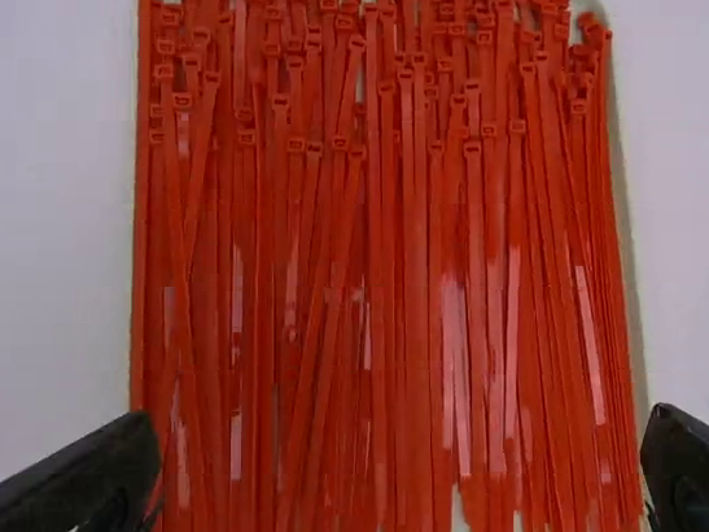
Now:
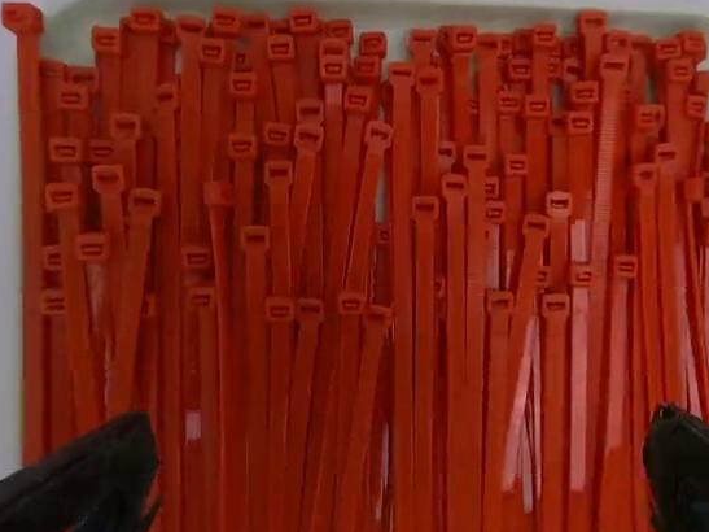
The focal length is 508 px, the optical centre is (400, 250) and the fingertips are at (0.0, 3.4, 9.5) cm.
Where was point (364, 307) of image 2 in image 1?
[348, 146]
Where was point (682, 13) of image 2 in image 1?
out of view
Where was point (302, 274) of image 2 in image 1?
[309, 127]
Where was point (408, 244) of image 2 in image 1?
[376, 110]
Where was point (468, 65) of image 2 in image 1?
[413, 7]
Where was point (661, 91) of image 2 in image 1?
[540, 24]
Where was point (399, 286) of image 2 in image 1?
[371, 135]
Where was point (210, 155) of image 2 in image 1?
[252, 54]
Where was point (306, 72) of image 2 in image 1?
[312, 8]
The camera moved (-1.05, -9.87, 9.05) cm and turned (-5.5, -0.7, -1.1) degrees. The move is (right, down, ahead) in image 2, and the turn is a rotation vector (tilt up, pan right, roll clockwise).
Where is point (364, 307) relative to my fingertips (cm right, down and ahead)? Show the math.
In image 1: (348, 146)
Lens distortion: small
With the camera's turn undone = (348, 146) rotated by (5.5, 0.7, 1.1) degrees = (356, 93)
Shift in y = 93 - 307 = -214 px
Pixels from centre = 93 - 250 = -157 px
Depth = (focal length * move down - pixels from centre * move ahead) / shift = (508 * (-9.87) - (-157) * 9.05) / (-214) = (-5013.96 - (-1420.85)) / (-214) = -3593.11 / (-214) = 16.8 cm
Right of the camera = (x - centre x) * depth / focal length = (364 - 400) * 16.8 / 508 = -1.2 cm
Down from the camera = (y - centre y) * depth / focal length = (307 - 250) * 16.8 / 508 = 1.9 cm
Offset = (right, down, depth) - fingertips = (-1.2, 1.9, 16.8) - (0.0, 3.4, 9.5) = (-1.2, -1.5, 7.3) cm
Between the fingers? no
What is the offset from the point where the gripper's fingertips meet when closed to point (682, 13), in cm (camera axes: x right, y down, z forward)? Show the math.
In image 1: out of view, so can't triangulate
Depth by eye: about 18.9 cm
Right of the camera: about 10.7 cm
Down from the camera: about -8.9 cm
Offset = (right, down, depth) - fingertips = (10.7, -8.9, 18.9) - (0.0, 3.4, 9.5) = (10.7, -12.3, 9.4) cm
Between the fingers? no
